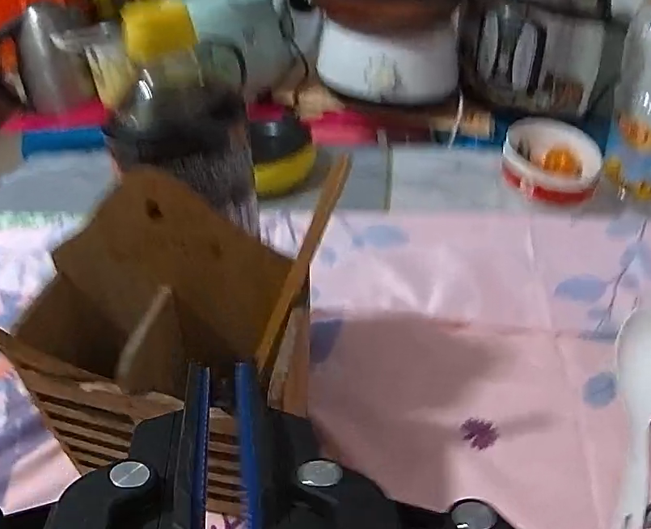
**Question:** Please determine how far apart point column 238, row 141 and point column 293, row 123 are. Use cm. Answer in JSON.
**Answer:** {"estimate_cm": 41.9}

**Question:** How far away from the viewer does point column 293, row 123 sit in cm? Answer in JSON.
**Answer:** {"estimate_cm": 63.4}

**Question:** How far does the camera sit from point column 76, row 175 in cm? Answer in JSON.
**Answer:** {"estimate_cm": 65.9}

**Question:** Depth reading at point column 238, row 141 in cm? Answer in JSON.
**Answer:** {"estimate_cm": 23.4}

